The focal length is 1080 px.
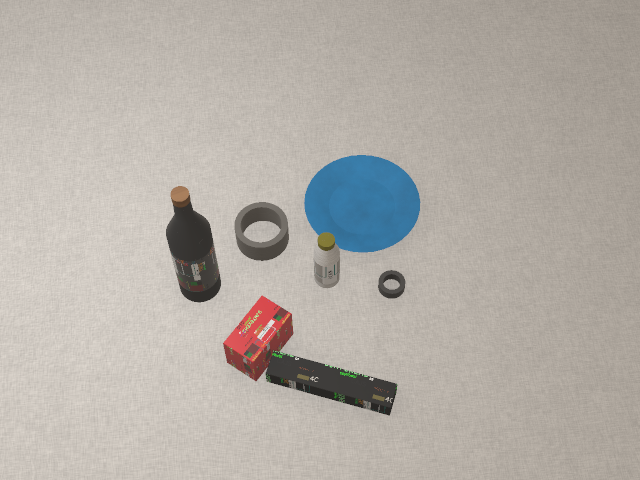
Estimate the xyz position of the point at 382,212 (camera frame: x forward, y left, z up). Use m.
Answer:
(2.053, -0.119, 0.052)

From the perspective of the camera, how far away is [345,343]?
1.919 m

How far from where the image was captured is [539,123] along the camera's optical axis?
7.088 ft

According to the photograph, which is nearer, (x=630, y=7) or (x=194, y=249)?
(x=194, y=249)

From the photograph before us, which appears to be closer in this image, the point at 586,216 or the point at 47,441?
the point at 47,441

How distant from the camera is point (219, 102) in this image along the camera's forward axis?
86.58 inches

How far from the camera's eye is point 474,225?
204.0 centimetres

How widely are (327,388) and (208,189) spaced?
0.489m

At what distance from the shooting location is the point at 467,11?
2315mm

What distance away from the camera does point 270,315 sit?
1859mm

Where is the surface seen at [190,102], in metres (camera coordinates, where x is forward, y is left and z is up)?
(2.200, 0.263, 0.279)

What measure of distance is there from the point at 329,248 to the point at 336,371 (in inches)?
8.33

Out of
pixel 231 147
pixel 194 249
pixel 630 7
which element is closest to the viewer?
pixel 194 249

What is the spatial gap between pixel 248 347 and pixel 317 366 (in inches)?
4.93

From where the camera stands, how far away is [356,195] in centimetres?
207.4

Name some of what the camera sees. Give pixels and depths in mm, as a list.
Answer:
- bottle [326,261]: 1894 mm
- box [331,382]: 1842 mm

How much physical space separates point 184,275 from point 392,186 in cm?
45.3

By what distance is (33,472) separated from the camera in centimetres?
180.6
